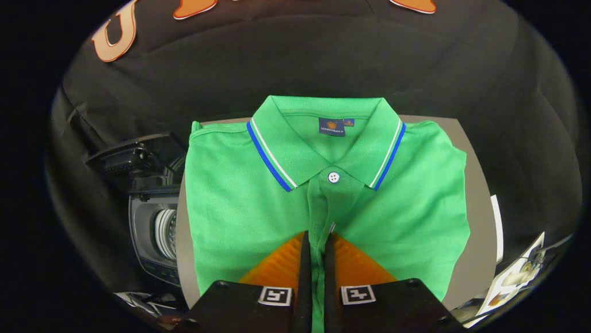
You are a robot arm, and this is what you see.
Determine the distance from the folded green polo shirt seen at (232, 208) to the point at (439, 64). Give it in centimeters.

70.3 cm.

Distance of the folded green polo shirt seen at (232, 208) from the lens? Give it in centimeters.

14.1 cm.

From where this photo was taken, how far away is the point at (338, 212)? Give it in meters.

0.135 m.

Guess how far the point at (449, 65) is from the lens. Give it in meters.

0.357 m.

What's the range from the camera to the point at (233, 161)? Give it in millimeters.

161 mm.

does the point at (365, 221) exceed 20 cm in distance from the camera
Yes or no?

No.

